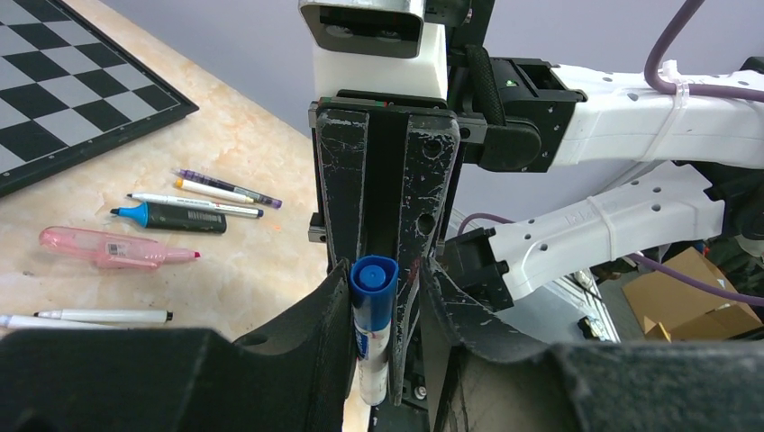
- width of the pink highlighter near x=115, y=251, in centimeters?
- approximately 2.7 centimeters
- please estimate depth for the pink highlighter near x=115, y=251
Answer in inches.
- approximately 12.1 inches
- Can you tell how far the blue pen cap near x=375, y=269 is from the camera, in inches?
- approximately 5.1 inches
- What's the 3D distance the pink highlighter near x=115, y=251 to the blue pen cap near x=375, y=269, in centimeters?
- approximately 27.8 centimeters
